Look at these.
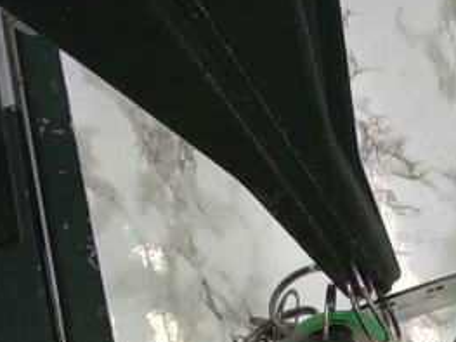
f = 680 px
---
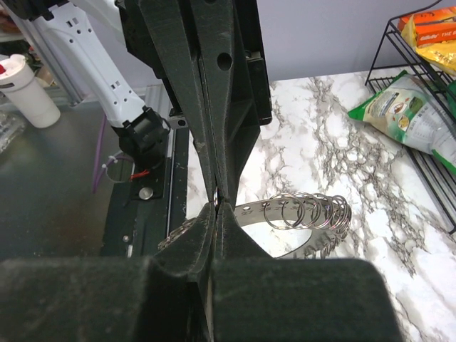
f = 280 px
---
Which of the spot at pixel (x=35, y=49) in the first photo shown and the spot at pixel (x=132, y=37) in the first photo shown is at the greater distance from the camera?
The spot at pixel (x=35, y=49) in the first photo shown.
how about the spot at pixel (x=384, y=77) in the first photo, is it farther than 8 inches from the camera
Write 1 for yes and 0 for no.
1
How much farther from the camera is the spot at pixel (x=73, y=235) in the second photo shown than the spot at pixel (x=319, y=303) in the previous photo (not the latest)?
4.6 inches.
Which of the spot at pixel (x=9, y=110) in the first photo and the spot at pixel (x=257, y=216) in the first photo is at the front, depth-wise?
The spot at pixel (x=257, y=216) in the first photo.
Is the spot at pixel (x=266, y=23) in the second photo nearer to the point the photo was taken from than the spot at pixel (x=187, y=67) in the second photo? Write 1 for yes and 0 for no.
0
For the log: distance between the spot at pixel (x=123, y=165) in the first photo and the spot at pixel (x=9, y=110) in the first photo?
4.2 inches.
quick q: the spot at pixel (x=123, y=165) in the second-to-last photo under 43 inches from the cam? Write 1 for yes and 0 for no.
1
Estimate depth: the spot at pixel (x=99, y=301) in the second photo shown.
1.2 inches.
